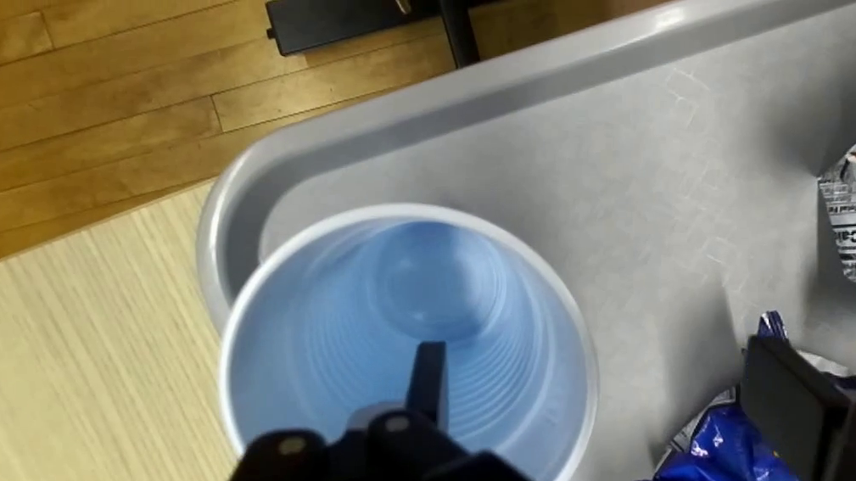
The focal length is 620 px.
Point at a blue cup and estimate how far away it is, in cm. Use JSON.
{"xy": [403, 274], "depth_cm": 26.1}
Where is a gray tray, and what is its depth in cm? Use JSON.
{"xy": [636, 141], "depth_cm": 25.5}
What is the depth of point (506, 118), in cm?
25.2
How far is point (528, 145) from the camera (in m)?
0.255
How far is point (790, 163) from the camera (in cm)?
25.7
